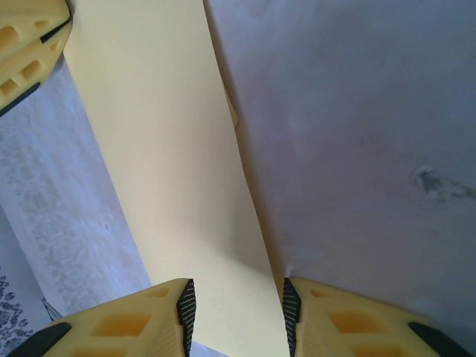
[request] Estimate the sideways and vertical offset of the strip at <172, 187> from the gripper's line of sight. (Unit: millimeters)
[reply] left by 27; up by 19
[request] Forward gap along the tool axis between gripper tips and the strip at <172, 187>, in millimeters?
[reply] 37
